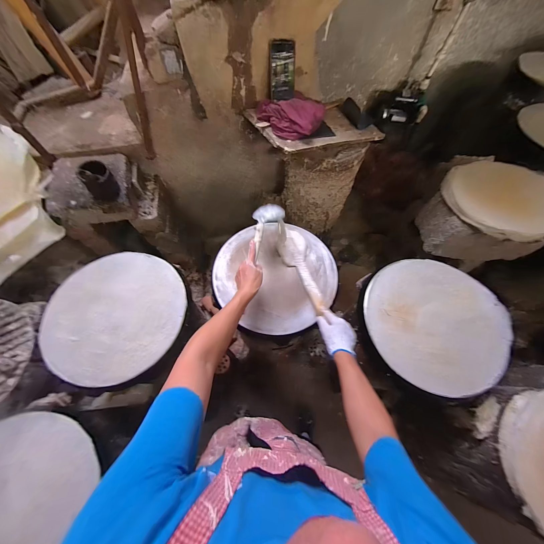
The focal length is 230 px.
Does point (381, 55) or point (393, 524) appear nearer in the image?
point (393, 524)

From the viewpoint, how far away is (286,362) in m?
1.375

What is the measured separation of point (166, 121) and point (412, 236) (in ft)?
4.260

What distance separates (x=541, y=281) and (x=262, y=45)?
1.531 m

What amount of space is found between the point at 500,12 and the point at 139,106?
7.029 feet

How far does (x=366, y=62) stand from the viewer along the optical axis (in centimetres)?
147.2

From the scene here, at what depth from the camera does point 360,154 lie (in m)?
0.819

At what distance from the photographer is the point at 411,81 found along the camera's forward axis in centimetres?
154.9

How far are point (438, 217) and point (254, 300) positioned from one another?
85.7 centimetres

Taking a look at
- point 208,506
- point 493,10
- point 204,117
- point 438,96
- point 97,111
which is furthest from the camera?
point 438,96

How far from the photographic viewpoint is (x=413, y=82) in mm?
1544

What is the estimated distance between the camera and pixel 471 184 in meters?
0.890

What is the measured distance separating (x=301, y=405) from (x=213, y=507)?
1.210 m

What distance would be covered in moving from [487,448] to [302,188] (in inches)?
38.65

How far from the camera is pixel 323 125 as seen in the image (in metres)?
0.810

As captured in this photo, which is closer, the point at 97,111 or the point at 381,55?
the point at 97,111

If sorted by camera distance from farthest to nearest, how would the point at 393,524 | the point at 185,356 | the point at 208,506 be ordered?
the point at 185,356
the point at 393,524
the point at 208,506

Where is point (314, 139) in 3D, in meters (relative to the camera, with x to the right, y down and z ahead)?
(0.140, -0.438, 0.772)

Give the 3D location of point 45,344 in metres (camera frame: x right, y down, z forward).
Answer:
(-0.642, 0.205, 0.663)

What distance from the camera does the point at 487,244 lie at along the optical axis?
93.7 centimetres

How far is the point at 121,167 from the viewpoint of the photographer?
0.888 metres

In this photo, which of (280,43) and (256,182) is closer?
(280,43)

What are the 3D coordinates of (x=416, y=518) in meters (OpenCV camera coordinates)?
(0.156, 0.266, 0.252)
